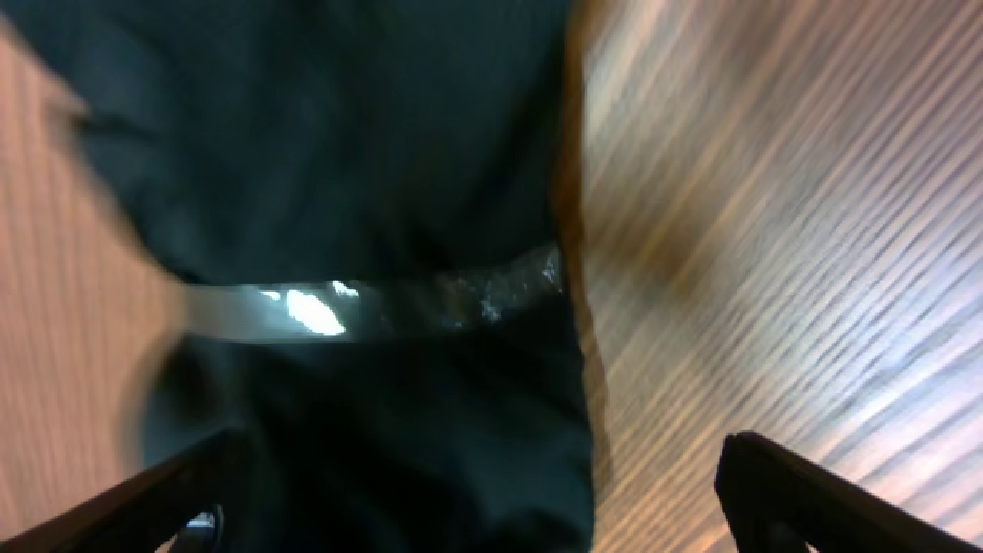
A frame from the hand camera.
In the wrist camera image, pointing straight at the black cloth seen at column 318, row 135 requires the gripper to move up.
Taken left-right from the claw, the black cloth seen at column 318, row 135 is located 4.4cm to the left.
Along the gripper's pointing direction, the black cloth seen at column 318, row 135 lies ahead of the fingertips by 6.1cm.
